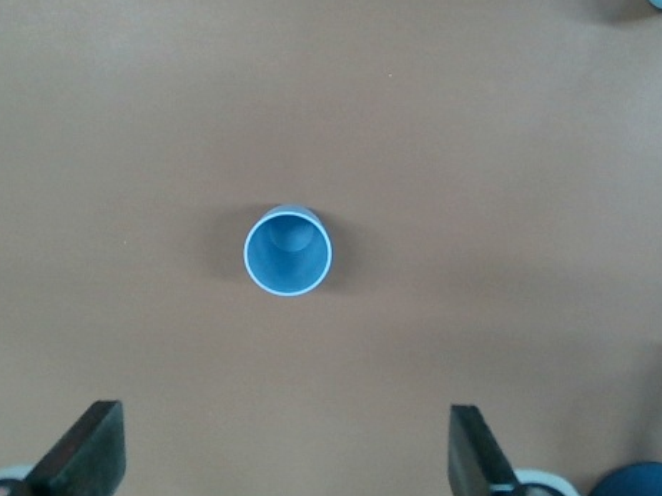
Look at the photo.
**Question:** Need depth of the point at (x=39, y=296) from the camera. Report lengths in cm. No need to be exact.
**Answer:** 62 centimetres.

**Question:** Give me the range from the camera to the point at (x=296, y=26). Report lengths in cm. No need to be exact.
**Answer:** 55 centimetres.

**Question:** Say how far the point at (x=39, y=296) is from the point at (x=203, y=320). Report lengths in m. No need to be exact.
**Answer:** 0.19 metres.

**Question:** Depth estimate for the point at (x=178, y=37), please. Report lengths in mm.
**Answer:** 552 millimetres.

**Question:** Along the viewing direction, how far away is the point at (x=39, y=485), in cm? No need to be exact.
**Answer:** 12 centimetres.

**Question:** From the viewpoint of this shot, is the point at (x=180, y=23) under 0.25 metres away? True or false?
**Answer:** False.

